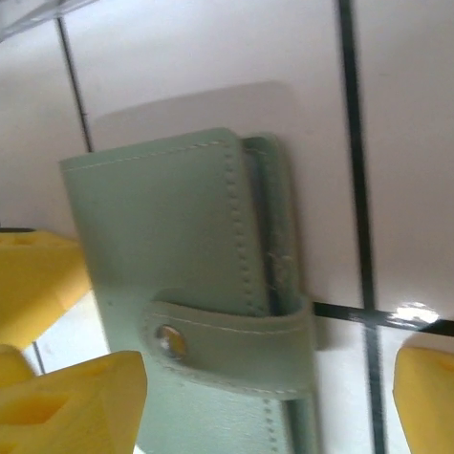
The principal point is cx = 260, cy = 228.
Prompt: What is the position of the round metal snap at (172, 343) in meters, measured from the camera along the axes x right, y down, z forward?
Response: (-0.023, 0.030, 0.098)

